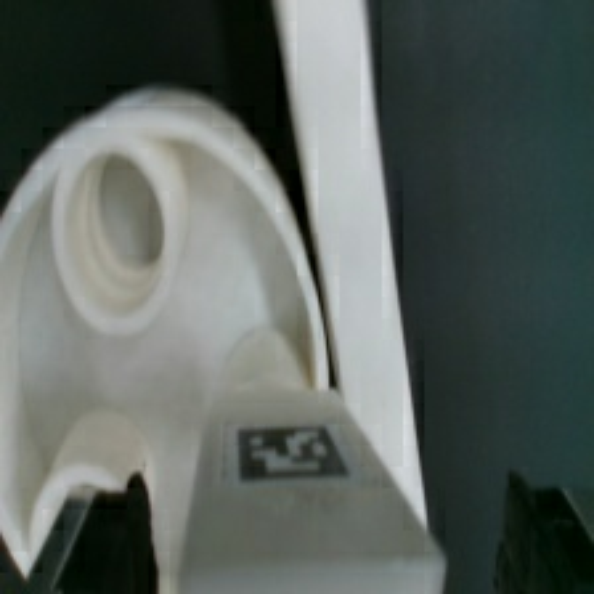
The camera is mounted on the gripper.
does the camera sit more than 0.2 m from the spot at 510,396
no

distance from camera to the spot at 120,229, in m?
0.14

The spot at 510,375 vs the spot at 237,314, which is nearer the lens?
spot at 237,314

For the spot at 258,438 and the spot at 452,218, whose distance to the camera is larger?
spot at 452,218

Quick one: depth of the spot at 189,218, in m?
0.14

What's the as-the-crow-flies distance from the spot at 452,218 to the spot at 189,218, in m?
0.10

